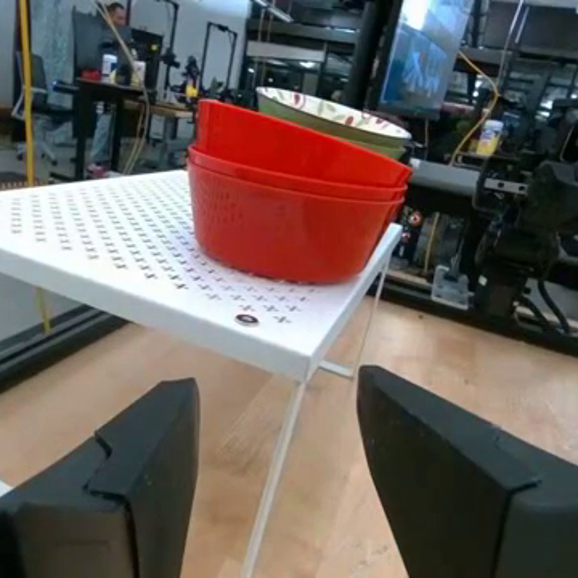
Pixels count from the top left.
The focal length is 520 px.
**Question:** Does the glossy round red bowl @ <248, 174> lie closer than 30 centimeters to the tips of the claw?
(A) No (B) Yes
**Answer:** (B)

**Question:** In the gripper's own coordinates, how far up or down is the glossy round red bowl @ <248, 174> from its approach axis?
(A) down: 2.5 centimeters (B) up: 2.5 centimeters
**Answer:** (B)

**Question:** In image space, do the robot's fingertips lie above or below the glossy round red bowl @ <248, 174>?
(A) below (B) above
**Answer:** (A)

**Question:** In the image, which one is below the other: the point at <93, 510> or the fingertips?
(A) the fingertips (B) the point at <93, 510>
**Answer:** (B)

